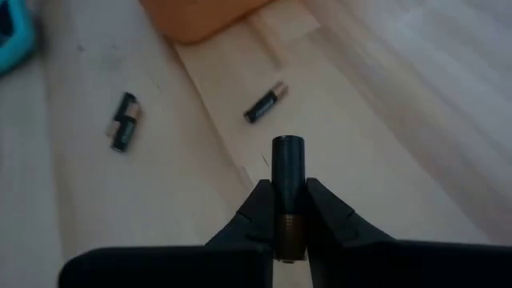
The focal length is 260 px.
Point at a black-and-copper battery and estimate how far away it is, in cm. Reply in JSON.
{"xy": [122, 129], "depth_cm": 21.7}
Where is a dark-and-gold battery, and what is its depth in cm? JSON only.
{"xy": [278, 91], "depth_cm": 21.1}
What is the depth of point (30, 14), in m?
0.330
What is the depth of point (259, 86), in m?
0.225
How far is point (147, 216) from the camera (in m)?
0.187
